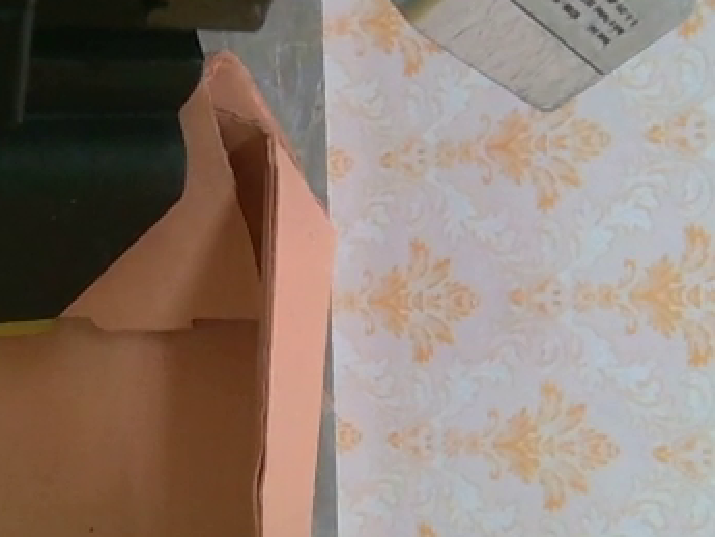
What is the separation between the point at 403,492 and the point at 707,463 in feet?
0.458

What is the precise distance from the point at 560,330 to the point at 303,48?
6.97 inches

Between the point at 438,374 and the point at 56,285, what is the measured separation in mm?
325

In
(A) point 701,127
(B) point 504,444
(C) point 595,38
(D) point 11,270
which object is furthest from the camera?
(B) point 504,444

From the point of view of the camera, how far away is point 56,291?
9.7 centimetres

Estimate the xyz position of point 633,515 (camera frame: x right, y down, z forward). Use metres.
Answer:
(0.124, 0.112, 0.379)

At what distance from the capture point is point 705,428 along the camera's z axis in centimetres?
36.9

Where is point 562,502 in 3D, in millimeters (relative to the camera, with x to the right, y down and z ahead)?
(95, 110, 389)

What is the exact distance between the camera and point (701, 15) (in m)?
0.371

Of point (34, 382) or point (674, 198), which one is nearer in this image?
point (34, 382)

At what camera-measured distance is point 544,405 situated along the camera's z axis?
392 mm

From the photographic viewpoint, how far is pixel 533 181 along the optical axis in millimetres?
394

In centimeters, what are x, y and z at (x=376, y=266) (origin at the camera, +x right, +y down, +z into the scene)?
(0.9, -0.1, 41.8)

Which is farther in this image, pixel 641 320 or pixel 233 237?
pixel 641 320

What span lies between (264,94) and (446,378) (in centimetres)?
16.6

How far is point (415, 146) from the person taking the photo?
0.412 meters

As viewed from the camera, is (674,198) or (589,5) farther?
(674,198)

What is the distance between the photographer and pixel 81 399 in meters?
0.119

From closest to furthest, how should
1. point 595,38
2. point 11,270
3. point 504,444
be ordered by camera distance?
point 11,270
point 595,38
point 504,444

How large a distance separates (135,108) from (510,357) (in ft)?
1.098

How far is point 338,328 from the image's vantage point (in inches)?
16.66

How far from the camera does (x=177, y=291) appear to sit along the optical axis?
0.366 feet

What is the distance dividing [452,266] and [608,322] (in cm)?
7.5
